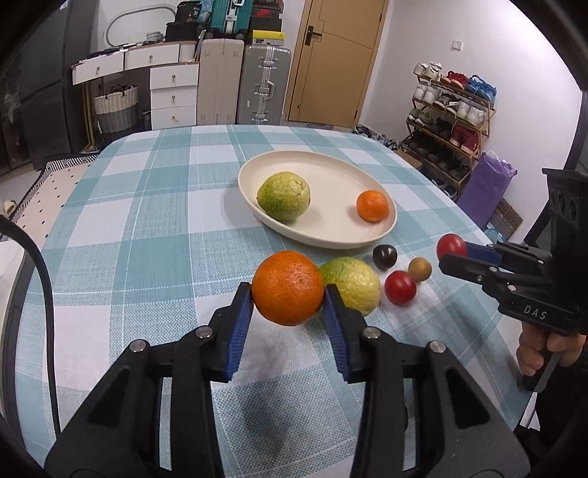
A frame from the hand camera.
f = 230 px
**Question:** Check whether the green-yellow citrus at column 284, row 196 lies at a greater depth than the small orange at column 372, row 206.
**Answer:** No.

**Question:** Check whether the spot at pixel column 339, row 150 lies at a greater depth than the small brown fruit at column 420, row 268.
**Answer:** Yes.

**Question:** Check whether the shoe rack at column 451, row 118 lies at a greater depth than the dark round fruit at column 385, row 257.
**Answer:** Yes.

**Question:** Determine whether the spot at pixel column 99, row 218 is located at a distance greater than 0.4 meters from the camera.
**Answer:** No.

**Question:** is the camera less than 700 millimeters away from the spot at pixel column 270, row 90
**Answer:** No.

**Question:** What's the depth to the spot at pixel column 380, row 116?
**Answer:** It's 2074 millimeters away.

